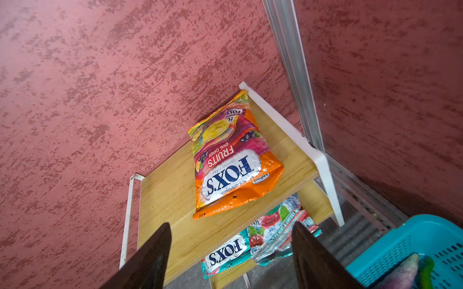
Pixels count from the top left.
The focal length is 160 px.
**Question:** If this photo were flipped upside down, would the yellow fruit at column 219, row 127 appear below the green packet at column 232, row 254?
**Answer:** yes

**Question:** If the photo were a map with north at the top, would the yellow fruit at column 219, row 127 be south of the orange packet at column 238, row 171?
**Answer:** no

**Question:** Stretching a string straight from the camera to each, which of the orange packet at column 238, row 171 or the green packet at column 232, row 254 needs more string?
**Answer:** the green packet

